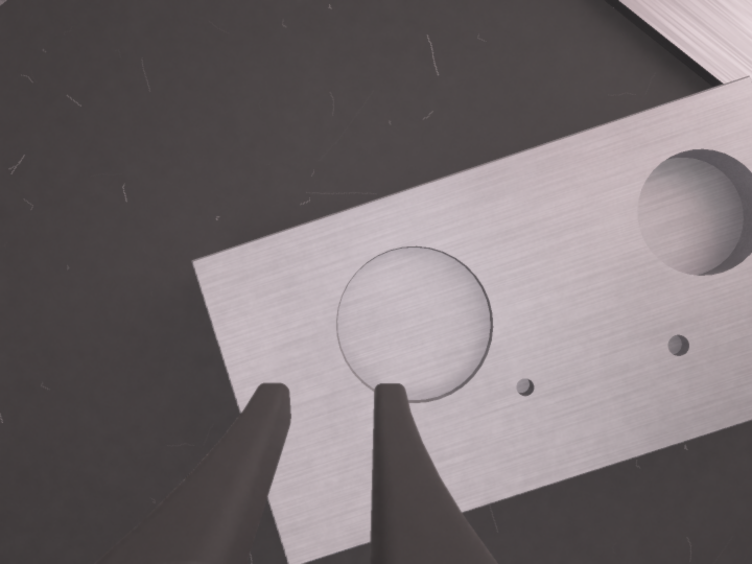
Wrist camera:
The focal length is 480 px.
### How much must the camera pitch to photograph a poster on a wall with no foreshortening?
88°.

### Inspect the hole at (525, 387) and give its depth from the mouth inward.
0.004 m.

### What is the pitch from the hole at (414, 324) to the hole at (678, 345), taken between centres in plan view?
0.069 m.

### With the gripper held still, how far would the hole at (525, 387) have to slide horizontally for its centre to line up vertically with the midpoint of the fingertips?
0.047 m.

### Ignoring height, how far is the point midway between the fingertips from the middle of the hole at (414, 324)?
0.023 m.

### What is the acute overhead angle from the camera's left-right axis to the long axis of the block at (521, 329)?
18°.

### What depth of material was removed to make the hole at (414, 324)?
0.004 m.

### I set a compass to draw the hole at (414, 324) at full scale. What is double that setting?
0.041 m.

